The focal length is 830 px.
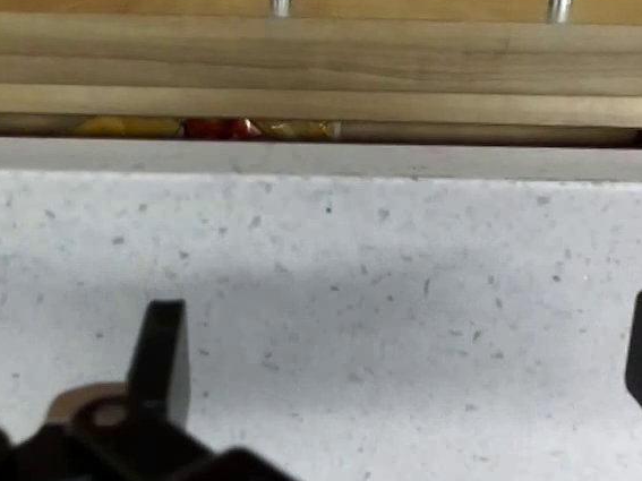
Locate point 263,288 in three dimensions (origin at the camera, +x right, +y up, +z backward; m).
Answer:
(-0.015, -0.012, -0.209)

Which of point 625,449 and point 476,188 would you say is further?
point 625,449

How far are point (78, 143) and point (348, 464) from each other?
11.4 cm

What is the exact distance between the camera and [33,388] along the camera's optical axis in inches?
8.46

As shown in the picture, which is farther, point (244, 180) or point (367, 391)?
point (367, 391)

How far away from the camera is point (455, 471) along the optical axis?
0.231 meters

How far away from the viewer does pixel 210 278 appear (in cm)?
20.7

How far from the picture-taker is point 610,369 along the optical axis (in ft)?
0.728

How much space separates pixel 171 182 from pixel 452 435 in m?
0.102

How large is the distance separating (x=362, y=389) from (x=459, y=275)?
40 millimetres

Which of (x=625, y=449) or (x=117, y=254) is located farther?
(x=625, y=449)

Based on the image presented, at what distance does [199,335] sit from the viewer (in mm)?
212

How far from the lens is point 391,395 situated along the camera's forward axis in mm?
221

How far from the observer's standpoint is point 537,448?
22.9 cm

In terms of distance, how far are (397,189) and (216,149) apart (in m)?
0.049

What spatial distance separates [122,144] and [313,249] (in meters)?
0.059

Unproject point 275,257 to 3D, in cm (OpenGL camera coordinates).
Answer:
(-1.1, -0.4, -20.6)

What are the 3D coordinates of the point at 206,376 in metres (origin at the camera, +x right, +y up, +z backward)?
(-0.030, -0.036, -0.216)

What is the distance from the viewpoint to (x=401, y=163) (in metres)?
0.211

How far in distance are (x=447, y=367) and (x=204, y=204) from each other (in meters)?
0.077

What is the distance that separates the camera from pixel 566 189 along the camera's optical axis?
205mm
